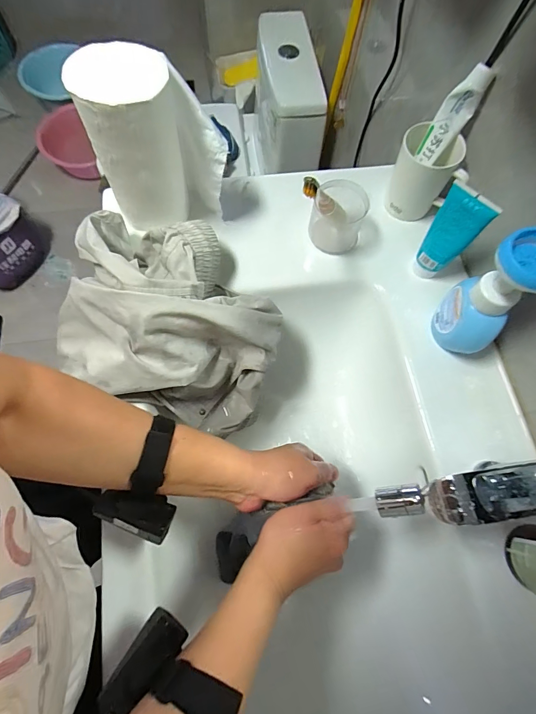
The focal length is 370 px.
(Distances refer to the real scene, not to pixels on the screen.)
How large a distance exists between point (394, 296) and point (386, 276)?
0.036 meters

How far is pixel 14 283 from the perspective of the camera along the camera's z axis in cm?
141.1

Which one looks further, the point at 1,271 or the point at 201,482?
the point at 1,271

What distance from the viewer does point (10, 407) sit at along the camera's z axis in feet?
0.876

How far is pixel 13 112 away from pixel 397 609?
2.465 m

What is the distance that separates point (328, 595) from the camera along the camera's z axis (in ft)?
1.625

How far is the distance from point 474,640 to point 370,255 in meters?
0.499

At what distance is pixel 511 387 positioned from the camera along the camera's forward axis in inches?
19.08

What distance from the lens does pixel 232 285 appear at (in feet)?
1.704

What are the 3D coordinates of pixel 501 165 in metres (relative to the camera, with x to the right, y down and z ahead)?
(0.316, -0.259, 0.496)

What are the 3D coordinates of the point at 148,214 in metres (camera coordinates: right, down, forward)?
(-0.167, -0.199, 0.512)

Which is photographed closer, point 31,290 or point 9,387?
point 9,387

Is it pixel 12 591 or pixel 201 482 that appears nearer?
pixel 12 591

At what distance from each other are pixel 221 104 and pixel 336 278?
3.496 feet

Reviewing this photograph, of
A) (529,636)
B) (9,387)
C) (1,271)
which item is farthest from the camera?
(1,271)

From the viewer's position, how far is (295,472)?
14.34 inches

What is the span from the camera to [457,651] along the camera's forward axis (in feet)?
1.371

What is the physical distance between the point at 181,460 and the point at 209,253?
0.856ft

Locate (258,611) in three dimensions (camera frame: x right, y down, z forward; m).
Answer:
(-0.007, 0.208, 0.300)

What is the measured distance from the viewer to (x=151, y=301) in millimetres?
378

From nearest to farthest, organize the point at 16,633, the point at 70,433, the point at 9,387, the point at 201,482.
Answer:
the point at 16,633, the point at 9,387, the point at 70,433, the point at 201,482

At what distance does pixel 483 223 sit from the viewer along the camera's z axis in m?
0.423

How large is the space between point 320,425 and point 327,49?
1.228m
